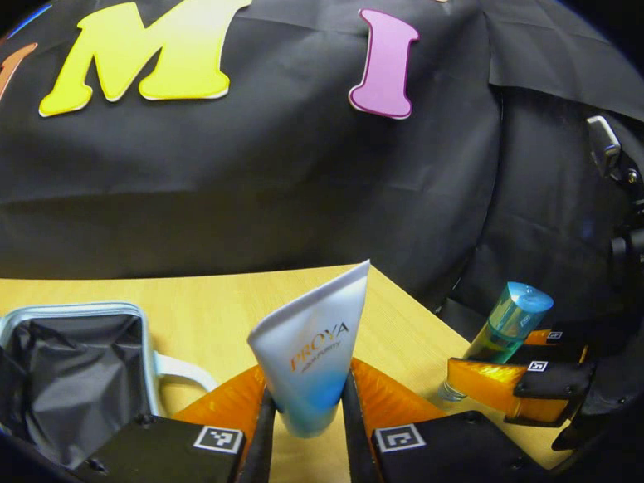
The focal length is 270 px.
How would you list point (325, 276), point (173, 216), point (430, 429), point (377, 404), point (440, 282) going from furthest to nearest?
point (440, 282) → point (325, 276) → point (173, 216) → point (377, 404) → point (430, 429)

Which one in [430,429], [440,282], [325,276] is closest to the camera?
[430,429]

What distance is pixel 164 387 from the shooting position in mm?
207

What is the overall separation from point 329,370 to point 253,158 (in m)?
0.374

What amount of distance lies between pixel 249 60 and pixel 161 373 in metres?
0.499

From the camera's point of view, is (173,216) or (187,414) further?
(173,216)

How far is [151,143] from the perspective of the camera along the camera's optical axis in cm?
30.6

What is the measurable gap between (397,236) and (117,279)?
575 millimetres

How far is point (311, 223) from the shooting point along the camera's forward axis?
47.8 cm

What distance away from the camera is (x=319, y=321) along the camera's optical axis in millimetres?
89

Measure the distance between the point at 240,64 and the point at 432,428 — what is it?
48.8 centimetres

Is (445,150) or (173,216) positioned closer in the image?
(173,216)

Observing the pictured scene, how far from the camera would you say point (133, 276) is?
369mm

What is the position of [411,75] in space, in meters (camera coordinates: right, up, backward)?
(0.179, 0.376, -0.402)

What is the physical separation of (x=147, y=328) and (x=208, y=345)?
89mm

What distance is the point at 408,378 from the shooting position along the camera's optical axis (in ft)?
0.903

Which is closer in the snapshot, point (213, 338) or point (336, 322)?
point (336, 322)

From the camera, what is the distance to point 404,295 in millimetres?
460

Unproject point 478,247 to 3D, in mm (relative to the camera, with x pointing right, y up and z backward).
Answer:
(446, -18, -654)

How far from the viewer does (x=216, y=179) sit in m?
0.376

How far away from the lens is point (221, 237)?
1.379 feet

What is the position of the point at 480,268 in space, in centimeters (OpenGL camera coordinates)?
(45.0, -8.4, -64.8)

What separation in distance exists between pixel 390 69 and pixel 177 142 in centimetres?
40.3
